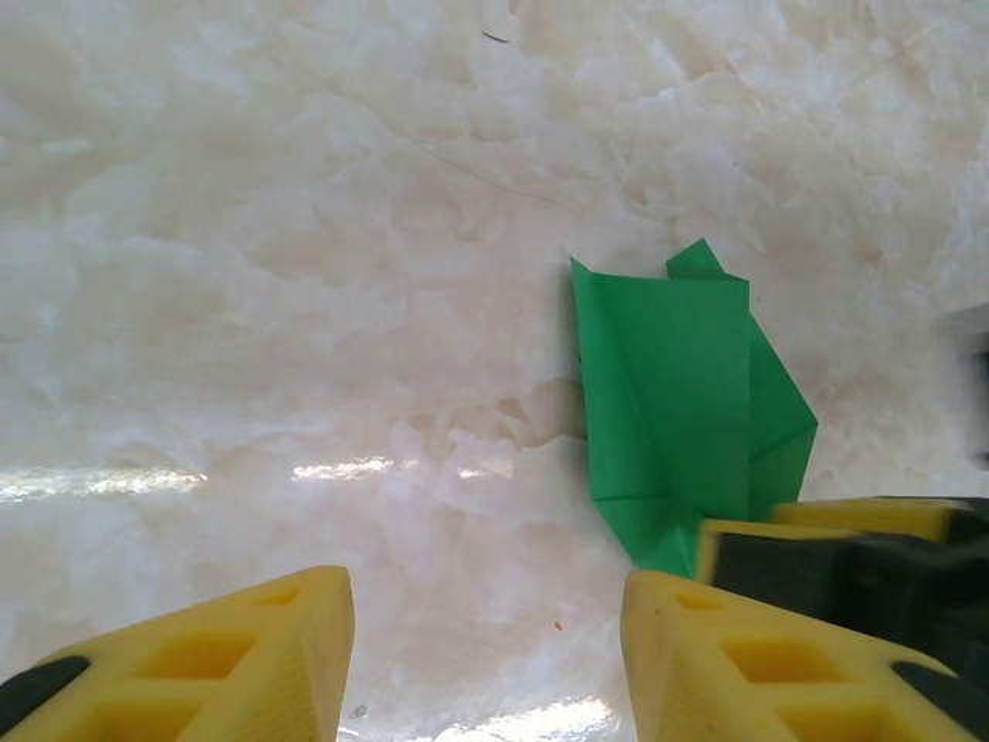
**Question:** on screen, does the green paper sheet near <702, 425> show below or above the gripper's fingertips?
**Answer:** above

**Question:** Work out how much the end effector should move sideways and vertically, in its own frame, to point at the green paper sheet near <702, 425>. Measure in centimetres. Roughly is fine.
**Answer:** 8 centimetres to the right; 5 centimetres down

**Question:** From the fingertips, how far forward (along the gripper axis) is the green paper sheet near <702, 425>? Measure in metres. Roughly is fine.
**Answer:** 0.13 metres

